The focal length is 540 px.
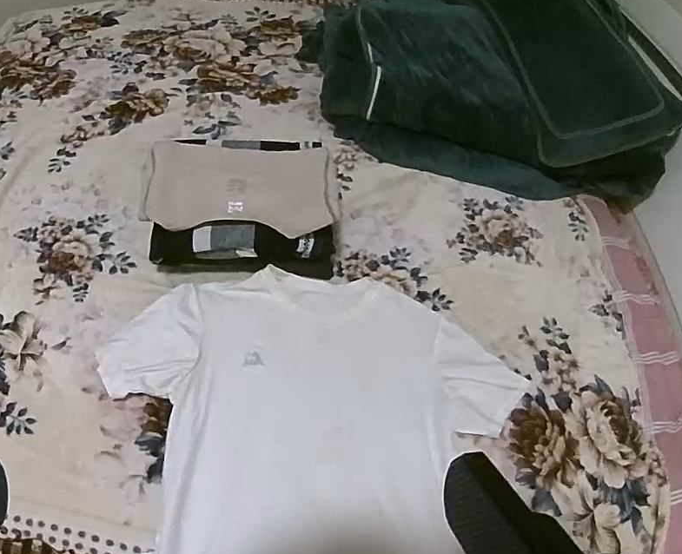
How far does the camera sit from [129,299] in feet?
2.67

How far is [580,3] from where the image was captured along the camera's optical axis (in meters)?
1.12

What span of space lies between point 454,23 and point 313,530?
1.08 meters

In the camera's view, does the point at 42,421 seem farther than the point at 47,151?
No

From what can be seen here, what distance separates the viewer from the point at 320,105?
119.2 centimetres

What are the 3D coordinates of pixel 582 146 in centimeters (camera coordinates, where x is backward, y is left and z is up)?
(-103.2, -52.8, 27.5)

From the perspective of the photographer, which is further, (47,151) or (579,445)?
(47,151)

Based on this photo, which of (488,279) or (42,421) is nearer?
(42,421)

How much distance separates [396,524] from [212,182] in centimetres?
57.9

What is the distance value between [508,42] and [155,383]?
3.429 ft

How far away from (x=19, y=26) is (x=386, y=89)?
1177 millimetres

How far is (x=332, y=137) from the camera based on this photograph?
3.715 feet

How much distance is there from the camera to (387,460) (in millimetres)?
736

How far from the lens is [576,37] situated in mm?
1080

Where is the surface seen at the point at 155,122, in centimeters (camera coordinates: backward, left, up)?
(-108.1, 39.4, 34.7)

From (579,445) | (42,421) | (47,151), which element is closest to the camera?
(42,421)

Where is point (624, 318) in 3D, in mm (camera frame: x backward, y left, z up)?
(-997, -600, -77)

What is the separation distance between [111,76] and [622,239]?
129.0 centimetres

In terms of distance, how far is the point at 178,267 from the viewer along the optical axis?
0.86m

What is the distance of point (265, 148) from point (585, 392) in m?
0.71

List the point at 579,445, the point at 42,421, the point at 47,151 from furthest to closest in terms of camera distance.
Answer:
the point at 47,151, the point at 579,445, the point at 42,421

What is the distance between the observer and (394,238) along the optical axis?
39.42 inches

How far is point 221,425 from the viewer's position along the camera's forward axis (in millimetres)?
718
